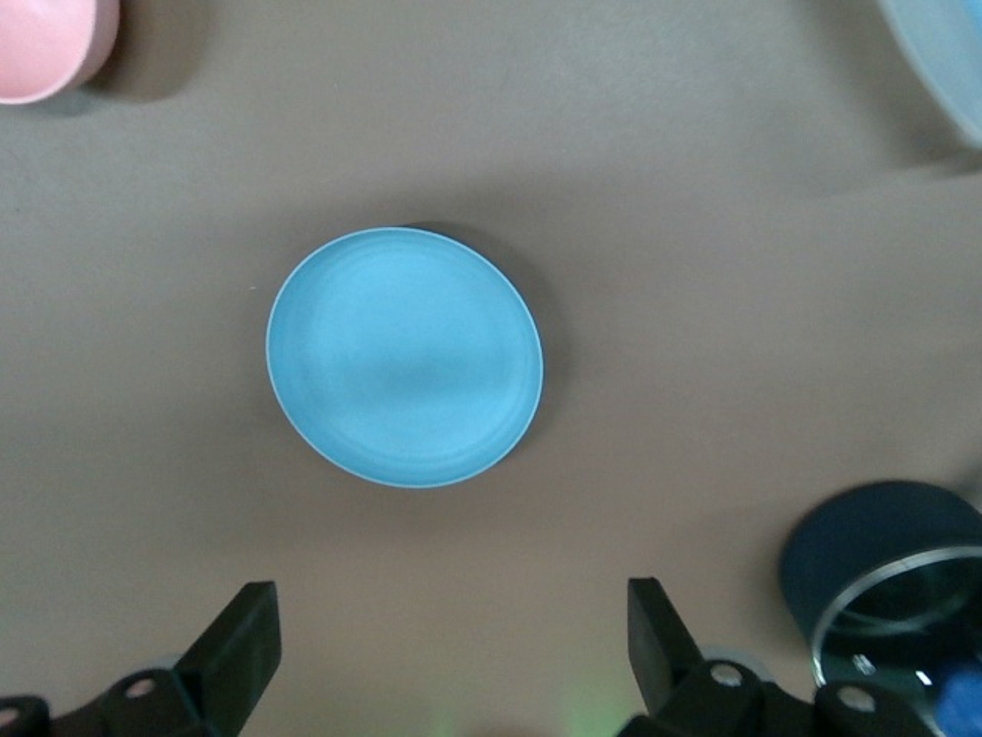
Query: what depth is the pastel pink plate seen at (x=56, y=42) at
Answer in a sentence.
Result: Seen from the camera, the pastel pink plate seen at (x=56, y=42) lies at a depth of 37.5 centimeters.
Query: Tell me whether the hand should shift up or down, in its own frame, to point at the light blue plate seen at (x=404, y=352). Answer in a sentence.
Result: To aim directly at the light blue plate seen at (x=404, y=352), the end effector must shift, in its own frame, up.
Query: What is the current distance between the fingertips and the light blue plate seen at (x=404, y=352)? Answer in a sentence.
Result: The distance from the fingertips to the light blue plate seen at (x=404, y=352) is 29.5 centimeters.
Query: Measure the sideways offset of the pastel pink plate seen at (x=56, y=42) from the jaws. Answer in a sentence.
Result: The lateral shift required before the jaws line up with the pastel pink plate seen at (x=56, y=42) is 26.6 centimeters left.
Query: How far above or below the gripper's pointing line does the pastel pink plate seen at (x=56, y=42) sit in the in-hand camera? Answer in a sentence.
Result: According to the wrist camera, the pastel pink plate seen at (x=56, y=42) sits relative to the claw's center line at 24.3 centimeters up.
